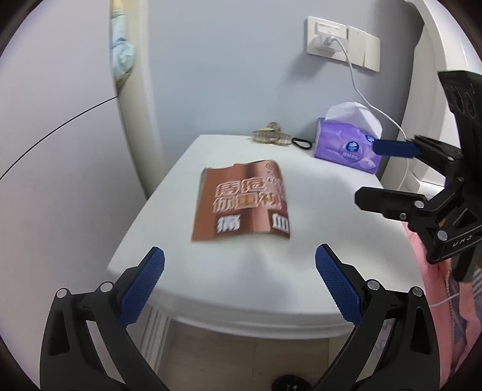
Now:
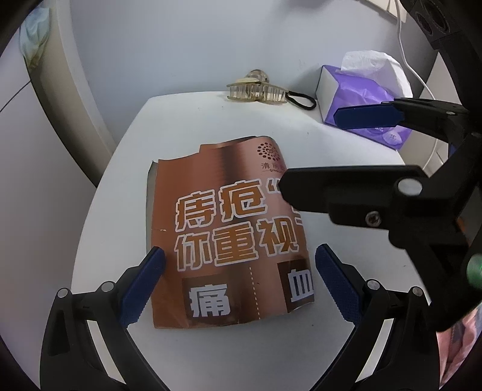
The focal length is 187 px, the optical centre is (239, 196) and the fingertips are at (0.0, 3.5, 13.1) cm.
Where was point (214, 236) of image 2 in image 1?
[236, 198]
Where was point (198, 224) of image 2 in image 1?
[229, 193]
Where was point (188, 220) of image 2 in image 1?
[223, 192]
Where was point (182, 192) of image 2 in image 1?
[221, 181]
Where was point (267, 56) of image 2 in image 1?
[280, 113]
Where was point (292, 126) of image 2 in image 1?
[292, 158]
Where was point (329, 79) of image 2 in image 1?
[319, 127]
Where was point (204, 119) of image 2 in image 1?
[237, 150]
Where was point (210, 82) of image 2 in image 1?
[242, 129]
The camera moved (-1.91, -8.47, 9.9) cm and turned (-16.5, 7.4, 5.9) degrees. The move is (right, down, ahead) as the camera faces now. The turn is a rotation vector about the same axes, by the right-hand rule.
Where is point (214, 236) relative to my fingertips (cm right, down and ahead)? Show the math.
Same point in image 1: (236, 198)
Lens distortion: small
Corrected for the turn = (236, 198) rotated by (16.5, -7.4, -5.9) degrees = (208, 144)
Shift in y = 144 - 236 = -92 px
Pixels from centre = 144 - 196 = -52 px
Depth = (focal length · move down - pixels from centre · move ahead) / shift = (187 · (-8.47) - (-52) · 9.9) / (-92) = (-1583.89 - (-514.8)) / (-92) = -1069.09 / (-92) = 11.6 cm
Right of the camera = (x - centre x) · depth / focal length = (214 - 239) · 11.6 / 187 = -1.6 cm
Down from the camera = (y - centre y) · depth / focal length = (236 - 196) · 11.6 / 187 = 2.5 cm
Offset = (right, down, depth) - fingertips = (-1.6, 2.5, 11.6) - (0.0, 3.5, 13.1) = (-1.6, -1.0, -1.5) cm
Is that point where the fingertips would close? maybe
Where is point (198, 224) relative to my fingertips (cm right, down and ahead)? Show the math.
Same point in image 1: (229, 193)
Lens distortion: small
Corrected for the turn = (229, 193) rotated by (16.5, -7.4, -5.9) degrees = (200, 139)
Shift in y = 139 - 224 = -85 px
Pixels from centre = 139 - 196 = -57 px
Depth = (focal length · move down - pixels from centre · move ahead) / shift = (187 · (-8.47) - (-57) · 9.9) / (-85) = (-1583.89 - (-564.3)) / (-85) = -1019.59 / (-85) = 12.0 cm
Right of the camera = (x - centre x) · depth / focal length = (198 - 239) · 12.0 / 187 = -2.6 cm
Down from the camera = (y - centre y) · depth / focal length = (224 - 196) · 12.0 / 187 = 1.8 cm
Offset = (right, down, depth) - fingertips = (-2.6, 1.8, 12.0) - (0.0, 3.5, 13.1) = (-2.6, -1.7, -1.1) cm
Is that point where the fingertips would close? maybe
